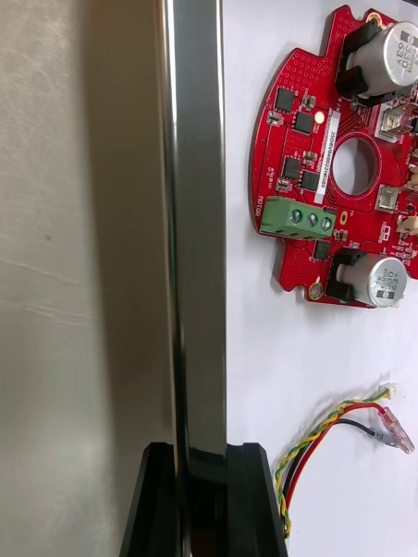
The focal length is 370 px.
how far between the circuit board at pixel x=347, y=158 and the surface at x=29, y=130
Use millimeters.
104

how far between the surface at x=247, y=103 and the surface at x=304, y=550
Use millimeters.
194

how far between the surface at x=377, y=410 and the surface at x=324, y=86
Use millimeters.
146

